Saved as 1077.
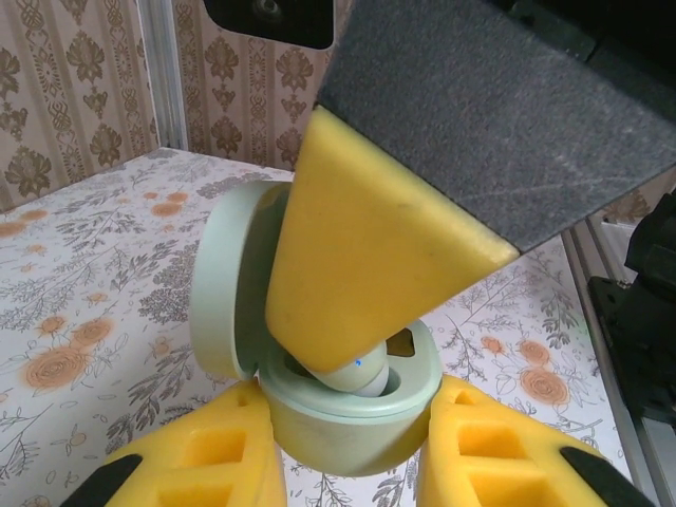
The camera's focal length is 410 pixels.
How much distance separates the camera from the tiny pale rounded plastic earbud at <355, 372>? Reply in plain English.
From where the picture was taken, the tiny pale rounded plastic earbud at <355, 372> is about 7.3 cm away.
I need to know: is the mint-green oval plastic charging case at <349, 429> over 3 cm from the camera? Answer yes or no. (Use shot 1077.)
Yes
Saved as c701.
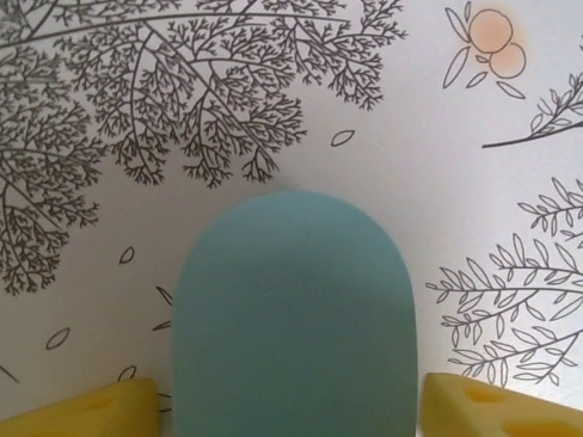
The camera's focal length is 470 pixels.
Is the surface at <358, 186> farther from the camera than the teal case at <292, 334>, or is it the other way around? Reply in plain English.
Between the teal case at <292, 334> and the surface at <358, 186>, the one that lies farther from the camera is the surface at <358, 186>.
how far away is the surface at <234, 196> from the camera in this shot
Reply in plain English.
In this image, the depth of the surface at <234, 196> is roughly 9.6 cm.
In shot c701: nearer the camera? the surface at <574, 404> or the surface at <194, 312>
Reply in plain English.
Between the surface at <574, 404> and the surface at <194, 312>, the one more in the foreground is the surface at <194, 312>.
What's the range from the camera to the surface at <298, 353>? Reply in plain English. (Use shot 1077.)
The range from the camera to the surface at <298, 353> is 6.9 cm.
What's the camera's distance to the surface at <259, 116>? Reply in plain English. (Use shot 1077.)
The camera is separated from the surface at <259, 116> by 75.8 cm.
